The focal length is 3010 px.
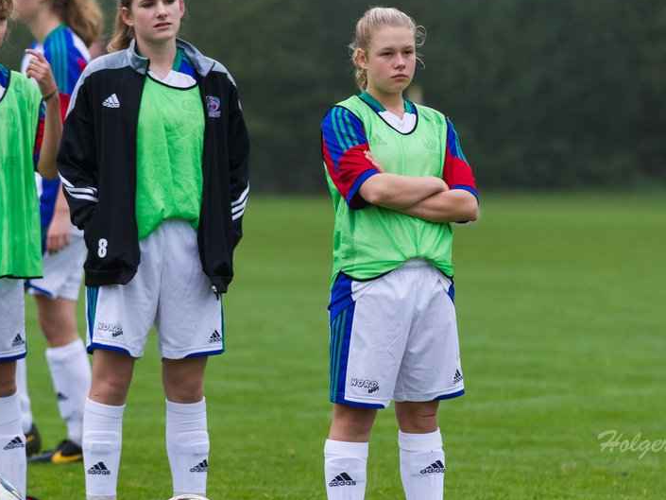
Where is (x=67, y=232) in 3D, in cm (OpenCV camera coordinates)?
(-124, -8, 1407)

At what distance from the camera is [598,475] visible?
45.8ft

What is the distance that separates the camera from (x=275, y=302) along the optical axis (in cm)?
2906

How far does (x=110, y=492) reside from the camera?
10.6m

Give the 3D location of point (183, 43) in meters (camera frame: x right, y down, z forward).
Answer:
(-0.55, -0.76, 11.04)

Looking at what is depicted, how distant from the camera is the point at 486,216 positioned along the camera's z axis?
59.6 m

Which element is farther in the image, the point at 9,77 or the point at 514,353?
the point at 514,353

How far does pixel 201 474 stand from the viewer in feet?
35.6

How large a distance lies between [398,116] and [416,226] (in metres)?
0.47

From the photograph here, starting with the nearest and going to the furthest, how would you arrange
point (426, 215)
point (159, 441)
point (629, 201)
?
1. point (426, 215)
2. point (159, 441)
3. point (629, 201)

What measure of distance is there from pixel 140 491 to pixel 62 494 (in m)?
0.34

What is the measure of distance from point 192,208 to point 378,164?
29.3 inches

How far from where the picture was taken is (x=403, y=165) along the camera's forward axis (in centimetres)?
1022

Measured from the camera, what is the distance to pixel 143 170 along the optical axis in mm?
10311

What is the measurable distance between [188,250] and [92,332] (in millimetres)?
439

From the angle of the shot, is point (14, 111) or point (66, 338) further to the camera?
point (66, 338)

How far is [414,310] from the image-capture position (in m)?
10.1

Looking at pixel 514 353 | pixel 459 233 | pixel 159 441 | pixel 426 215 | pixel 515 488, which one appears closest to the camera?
pixel 426 215

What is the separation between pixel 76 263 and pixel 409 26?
4763mm

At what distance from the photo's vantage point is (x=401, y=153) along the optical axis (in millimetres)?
10208

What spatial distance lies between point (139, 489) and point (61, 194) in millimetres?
1633

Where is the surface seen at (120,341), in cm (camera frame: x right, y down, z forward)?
(-73, 31, 1035)

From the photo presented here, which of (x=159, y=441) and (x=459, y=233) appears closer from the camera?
(x=159, y=441)
